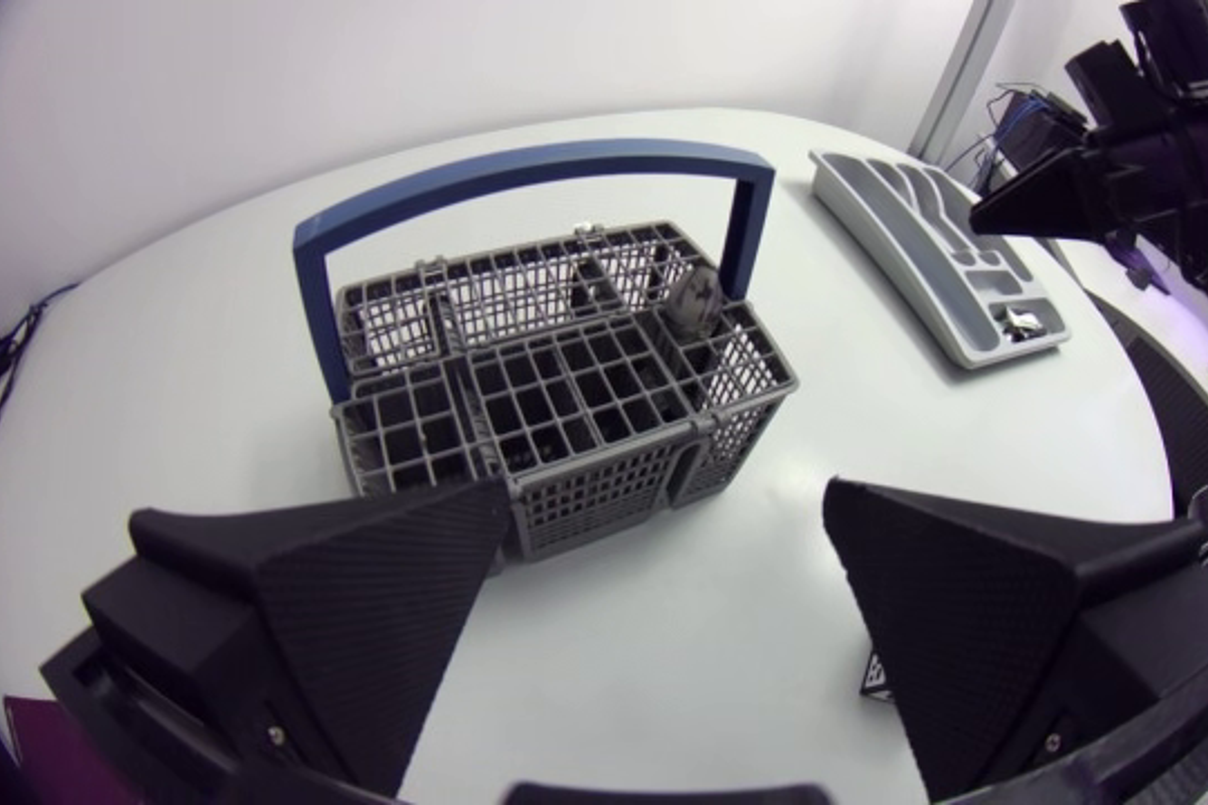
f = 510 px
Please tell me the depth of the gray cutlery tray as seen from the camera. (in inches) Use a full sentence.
Looking through the camera, the gray cutlery tray is about 22.4 inches away.
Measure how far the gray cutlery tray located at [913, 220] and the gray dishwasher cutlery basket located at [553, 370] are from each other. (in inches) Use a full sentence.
Between the gray cutlery tray located at [913, 220] and the gray dishwasher cutlery basket located at [553, 370], the distance is 20.7 inches.
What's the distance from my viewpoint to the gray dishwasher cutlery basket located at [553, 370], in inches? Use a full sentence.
The gray dishwasher cutlery basket located at [553, 370] appears at a camera distance of 9.6 inches.
